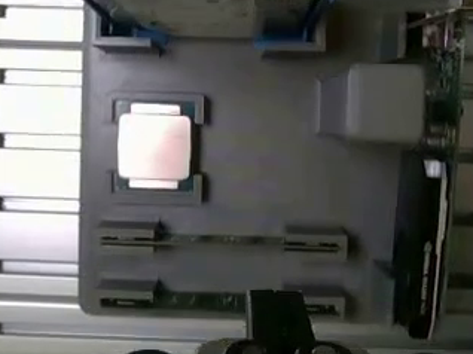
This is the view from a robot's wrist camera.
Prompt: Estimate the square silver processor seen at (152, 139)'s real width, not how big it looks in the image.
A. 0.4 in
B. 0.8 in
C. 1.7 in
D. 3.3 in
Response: C

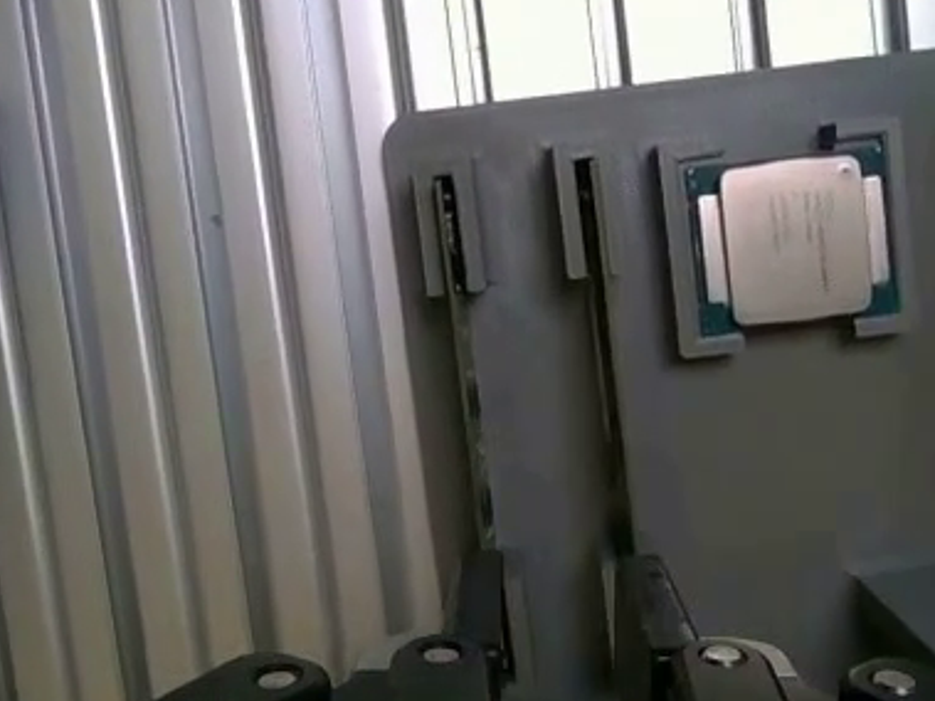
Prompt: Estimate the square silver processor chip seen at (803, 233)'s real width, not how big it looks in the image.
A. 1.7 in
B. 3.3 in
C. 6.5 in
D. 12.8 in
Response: A

